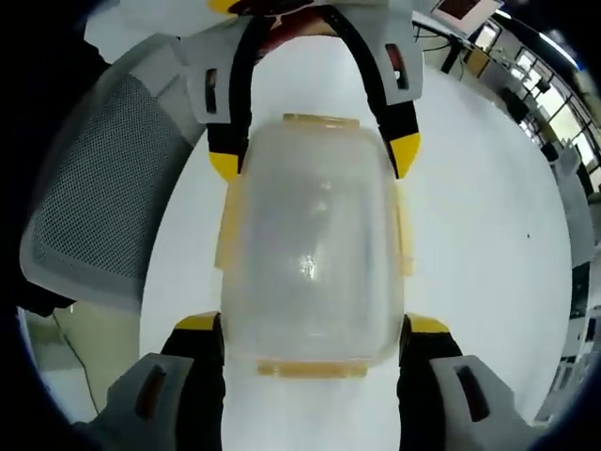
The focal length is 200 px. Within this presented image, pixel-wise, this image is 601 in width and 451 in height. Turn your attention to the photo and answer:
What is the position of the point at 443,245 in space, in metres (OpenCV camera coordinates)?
(0.156, 0.019, 0.189)

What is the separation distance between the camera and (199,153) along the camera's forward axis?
0.214 meters

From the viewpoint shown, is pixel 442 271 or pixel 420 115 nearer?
pixel 442 271

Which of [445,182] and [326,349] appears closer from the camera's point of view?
[326,349]

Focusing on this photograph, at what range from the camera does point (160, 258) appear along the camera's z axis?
0.571ft

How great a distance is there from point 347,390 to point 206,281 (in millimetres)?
175

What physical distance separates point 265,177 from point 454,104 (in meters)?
0.450

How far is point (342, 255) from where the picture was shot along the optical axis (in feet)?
0.594

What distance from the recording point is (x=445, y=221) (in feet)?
0.651

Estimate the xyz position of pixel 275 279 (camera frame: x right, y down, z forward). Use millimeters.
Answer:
(-29, 45, 172)

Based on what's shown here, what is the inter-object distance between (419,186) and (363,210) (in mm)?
87

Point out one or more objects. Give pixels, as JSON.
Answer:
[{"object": "mesh chair", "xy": [94, 207]}]

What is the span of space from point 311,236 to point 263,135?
12.9cm

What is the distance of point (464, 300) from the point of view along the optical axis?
6.71 inches

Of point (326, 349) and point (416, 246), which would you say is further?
point (416, 246)

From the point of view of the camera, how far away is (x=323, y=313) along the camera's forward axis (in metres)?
0.163

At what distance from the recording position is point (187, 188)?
0.654ft

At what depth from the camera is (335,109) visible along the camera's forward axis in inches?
9.54
